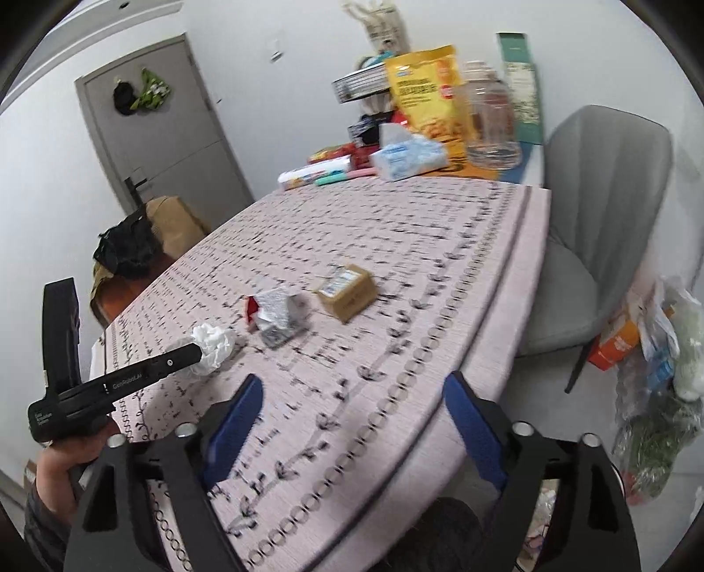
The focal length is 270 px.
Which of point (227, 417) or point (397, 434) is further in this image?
point (397, 434)

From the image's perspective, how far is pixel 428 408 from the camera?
0.529 feet

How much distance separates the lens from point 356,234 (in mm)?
358

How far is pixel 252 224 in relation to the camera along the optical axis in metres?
0.54

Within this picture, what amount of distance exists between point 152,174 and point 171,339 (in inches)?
64.83

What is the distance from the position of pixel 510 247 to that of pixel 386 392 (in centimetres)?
20.6

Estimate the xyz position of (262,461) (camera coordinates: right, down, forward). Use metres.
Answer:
(-0.063, 0.113, 0.160)

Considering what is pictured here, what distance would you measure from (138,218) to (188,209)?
0.21 m

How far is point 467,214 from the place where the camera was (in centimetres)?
32.4

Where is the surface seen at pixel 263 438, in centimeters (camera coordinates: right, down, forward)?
(-6.5, 10.0, 17.4)

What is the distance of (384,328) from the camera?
22.4 centimetres

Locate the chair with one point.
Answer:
(590,211)

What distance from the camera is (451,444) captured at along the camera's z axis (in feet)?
0.47

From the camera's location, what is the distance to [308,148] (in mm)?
1216

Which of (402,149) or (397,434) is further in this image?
(402,149)

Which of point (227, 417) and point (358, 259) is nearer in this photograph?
point (227, 417)

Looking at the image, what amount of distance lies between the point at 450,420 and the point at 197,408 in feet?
0.71

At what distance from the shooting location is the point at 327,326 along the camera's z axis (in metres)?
0.24
